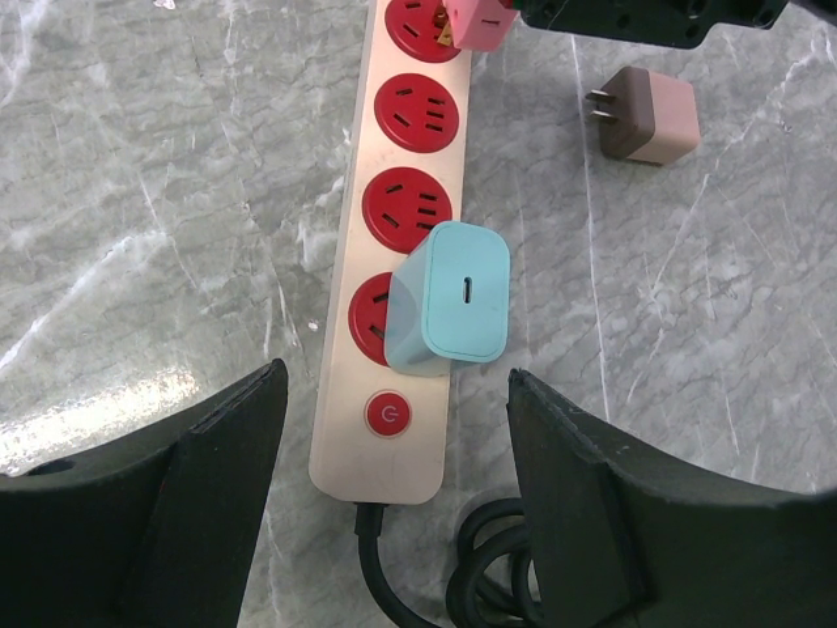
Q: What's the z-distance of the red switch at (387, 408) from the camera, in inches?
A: 7.2 in
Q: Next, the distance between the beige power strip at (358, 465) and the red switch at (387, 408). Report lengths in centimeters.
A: 2.2 cm
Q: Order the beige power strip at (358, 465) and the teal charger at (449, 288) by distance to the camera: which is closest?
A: The teal charger
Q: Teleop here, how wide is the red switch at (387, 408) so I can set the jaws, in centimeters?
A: 1.6 cm
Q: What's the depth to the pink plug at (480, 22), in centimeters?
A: 17.9 cm
